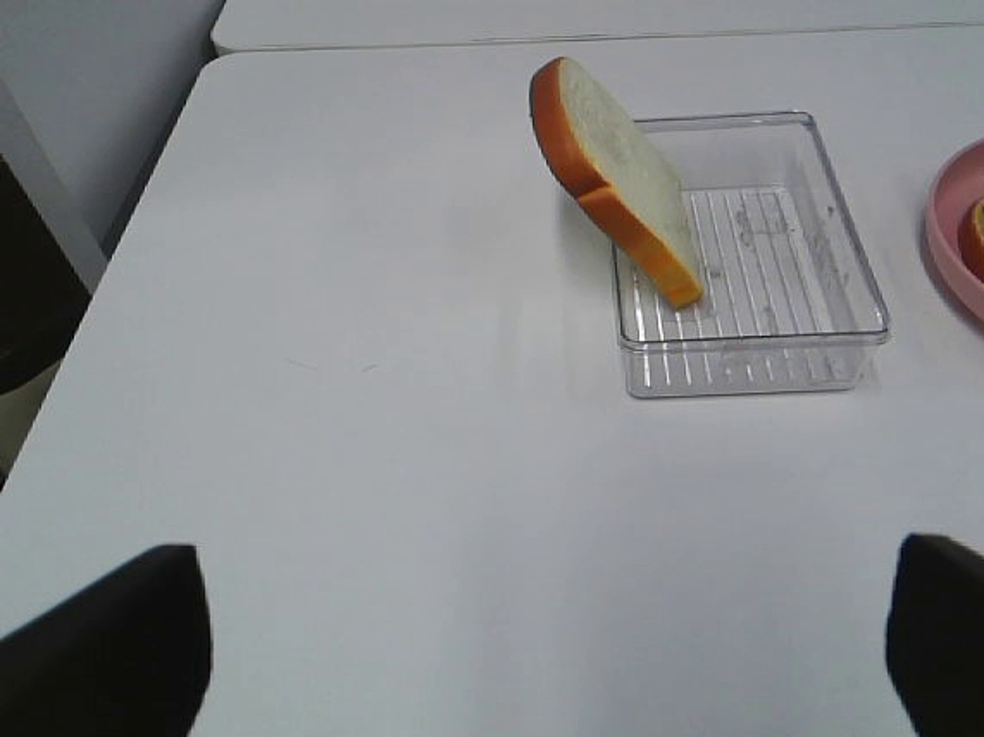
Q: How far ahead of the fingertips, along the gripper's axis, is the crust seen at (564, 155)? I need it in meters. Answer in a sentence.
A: The crust seen at (564, 155) lies ahead of the gripper tips, along the gripper axis, by 0.331m.
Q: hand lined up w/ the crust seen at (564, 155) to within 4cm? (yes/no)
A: Yes.
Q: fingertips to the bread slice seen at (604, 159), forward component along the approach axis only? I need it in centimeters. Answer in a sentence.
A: Along where the gripper points, the separation between its tips and the bread slice seen at (604, 159) is 34.8cm.
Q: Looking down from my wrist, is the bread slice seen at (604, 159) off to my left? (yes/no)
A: No.
